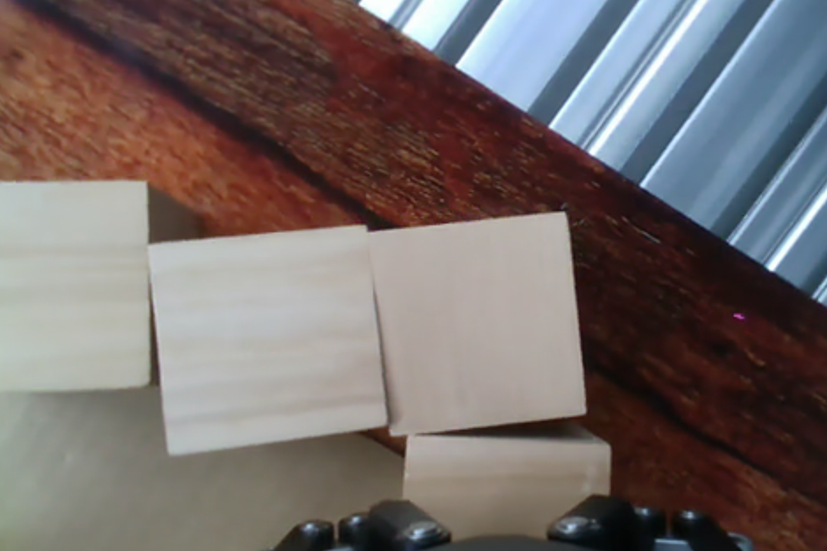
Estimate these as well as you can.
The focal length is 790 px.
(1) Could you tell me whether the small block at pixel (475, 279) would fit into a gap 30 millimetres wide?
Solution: No.
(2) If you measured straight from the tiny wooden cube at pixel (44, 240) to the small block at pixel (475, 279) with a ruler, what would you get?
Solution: Roughly 118 millimetres.
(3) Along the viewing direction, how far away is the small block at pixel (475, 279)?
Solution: Roughly 230 millimetres.
